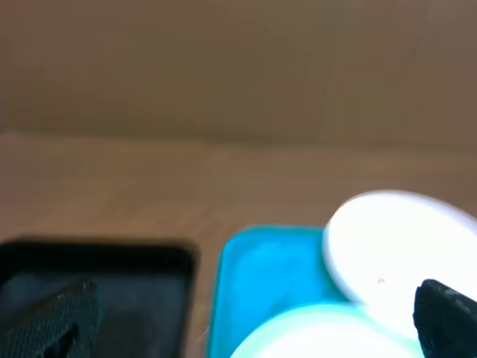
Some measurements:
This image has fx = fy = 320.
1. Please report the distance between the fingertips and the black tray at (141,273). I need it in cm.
25.2
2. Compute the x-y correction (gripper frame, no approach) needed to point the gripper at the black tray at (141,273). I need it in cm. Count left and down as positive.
(11.3, 14.8)
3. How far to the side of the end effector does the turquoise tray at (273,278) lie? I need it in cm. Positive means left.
-1.6
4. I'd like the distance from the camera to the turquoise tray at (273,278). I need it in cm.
32.2
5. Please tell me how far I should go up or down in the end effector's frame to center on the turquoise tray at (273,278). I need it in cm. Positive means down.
15.8
